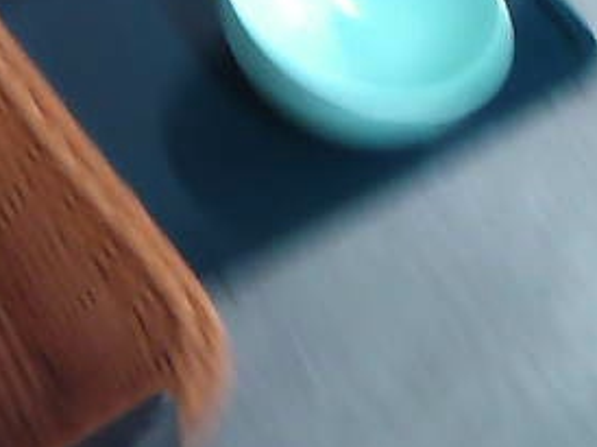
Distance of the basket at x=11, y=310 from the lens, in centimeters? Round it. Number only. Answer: 34
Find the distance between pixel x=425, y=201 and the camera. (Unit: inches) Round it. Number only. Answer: 17
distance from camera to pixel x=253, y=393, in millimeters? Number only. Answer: 359
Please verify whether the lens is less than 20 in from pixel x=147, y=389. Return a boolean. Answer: true
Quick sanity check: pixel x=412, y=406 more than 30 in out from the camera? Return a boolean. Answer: false
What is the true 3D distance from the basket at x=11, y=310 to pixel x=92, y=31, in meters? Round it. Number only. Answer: 0.13
